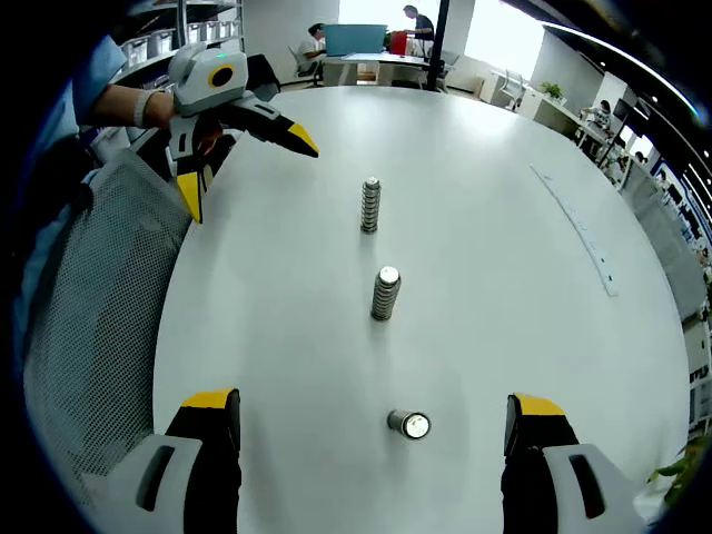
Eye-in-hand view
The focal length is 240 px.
> Please report the distance between the lens and the surface at (553, 330). Report lengths in metres.
It's 0.185 m away.
> Quick one: the surface at (425, 171) nearer the lens than the surface at (424, 309)? Return a boolean.
false
> What depth does the camera see the surface at (501, 435) at? Report lengths in metres.
Close to 0.139 m.
> Please compute the straight-line distance between the surface at (481, 338) and the surface at (501, 435). Report lengths in metres.
Roughly 0.088 m.
> Could you estimate how far the surface at (481, 338) is from the camera? Report lengths in metres.
The depth is 0.182 m.
> what depth is the surface at (485, 124) at
Report lengths in metres.
The camera is 0.446 m from the surface at (485, 124).
> what depth is the surface at (506, 315) at
Report lengths in metres.
Approximately 0.193 m.
